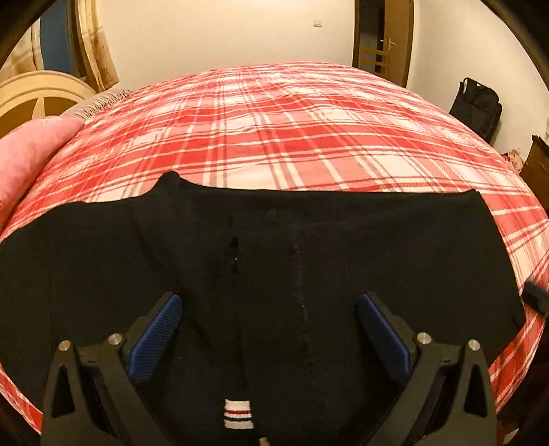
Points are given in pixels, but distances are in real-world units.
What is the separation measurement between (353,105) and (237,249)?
40.1 cm

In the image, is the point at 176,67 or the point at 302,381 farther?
the point at 176,67

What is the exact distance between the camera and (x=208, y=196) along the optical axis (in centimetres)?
16.4

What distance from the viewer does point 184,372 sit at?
0.233ft

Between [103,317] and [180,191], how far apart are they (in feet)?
0.357

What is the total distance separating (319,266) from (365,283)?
3.0cm

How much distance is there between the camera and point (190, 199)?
152 millimetres

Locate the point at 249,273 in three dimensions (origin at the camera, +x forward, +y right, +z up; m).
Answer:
(0.114, -0.014, -0.028)

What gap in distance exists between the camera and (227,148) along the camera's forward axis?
0.822 ft

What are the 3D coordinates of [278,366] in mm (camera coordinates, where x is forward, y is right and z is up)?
(78, 2, -63)

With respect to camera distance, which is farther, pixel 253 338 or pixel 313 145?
pixel 313 145

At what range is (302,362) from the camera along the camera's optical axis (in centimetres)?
7.9

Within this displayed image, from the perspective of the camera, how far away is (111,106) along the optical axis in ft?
2.182

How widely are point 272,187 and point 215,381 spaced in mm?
162

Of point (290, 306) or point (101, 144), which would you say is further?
point (101, 144)

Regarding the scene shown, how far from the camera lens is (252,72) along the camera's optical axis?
76.0cm

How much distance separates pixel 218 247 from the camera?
0.127m
